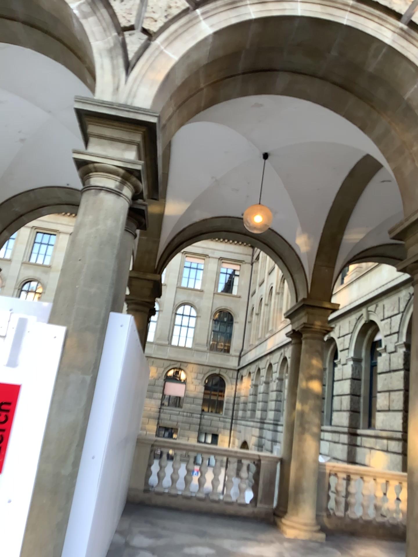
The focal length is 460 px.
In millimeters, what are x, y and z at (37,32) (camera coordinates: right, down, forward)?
(-1668, -2339, 4484)

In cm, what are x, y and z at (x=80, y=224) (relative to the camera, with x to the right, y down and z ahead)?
(-90, -34, 323)

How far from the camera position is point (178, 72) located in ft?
12.6

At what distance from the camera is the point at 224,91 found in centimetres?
467

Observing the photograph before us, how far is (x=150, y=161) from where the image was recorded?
3633 millimetres

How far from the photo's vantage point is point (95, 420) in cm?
316

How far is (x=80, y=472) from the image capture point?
2.95 meters

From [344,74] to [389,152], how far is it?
0.92 meters

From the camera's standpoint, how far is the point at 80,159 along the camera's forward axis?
338cm

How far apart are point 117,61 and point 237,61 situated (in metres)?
1.27

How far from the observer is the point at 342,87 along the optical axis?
4547 millimetres

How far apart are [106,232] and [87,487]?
171 centimetres

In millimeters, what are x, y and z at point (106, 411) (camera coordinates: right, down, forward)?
(-717, 979, 3250)

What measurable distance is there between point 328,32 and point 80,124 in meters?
2.30

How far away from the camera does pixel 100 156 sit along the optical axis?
11.0ft

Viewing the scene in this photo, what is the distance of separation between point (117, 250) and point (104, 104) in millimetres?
1081

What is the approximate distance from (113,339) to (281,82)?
3.12 metres

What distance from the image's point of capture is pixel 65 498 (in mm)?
2902
